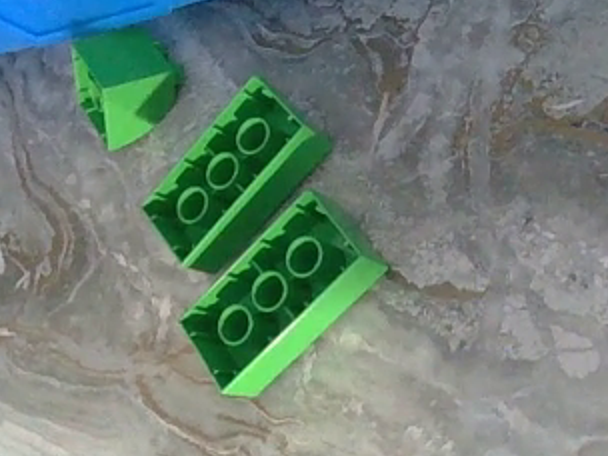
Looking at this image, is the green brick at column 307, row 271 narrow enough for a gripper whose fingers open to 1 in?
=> no
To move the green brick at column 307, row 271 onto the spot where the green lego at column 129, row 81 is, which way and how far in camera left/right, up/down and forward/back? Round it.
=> left: 3 in, up: 3 in, forward: 2 in
